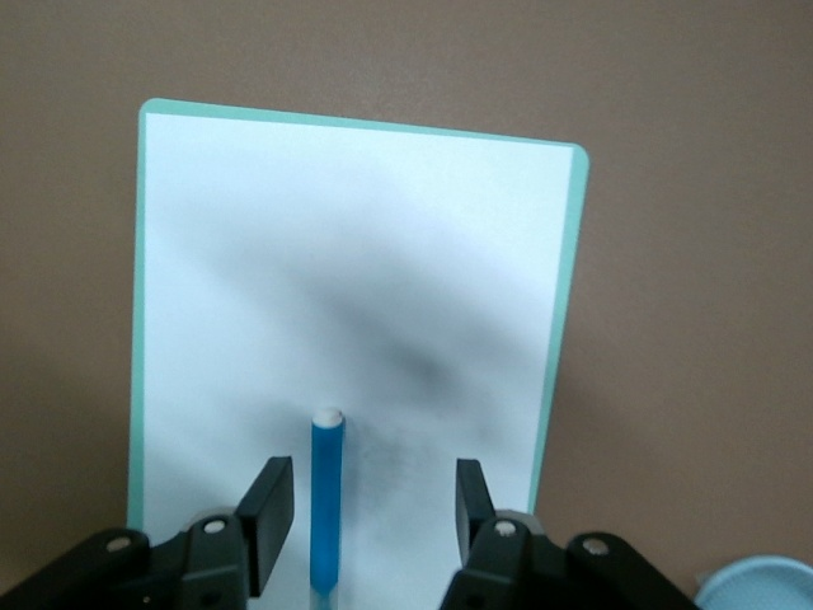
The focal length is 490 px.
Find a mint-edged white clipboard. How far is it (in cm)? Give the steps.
Location: (371, 270)
Endpoints: (134, 345), (553, 389)
Span in pixels = √((553 - 134)² + (389 - 345)²) = 421 px
Physical span ≈ 22.2 cm
Depth = focal length × physical span / span in pixels = 490 × 22.2 / 421 = 25.8 cm
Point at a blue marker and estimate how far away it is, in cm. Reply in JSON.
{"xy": [328, 422], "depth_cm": 25.0}
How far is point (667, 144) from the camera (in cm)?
24.0
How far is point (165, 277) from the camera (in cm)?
25.3
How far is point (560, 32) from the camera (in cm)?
23.4
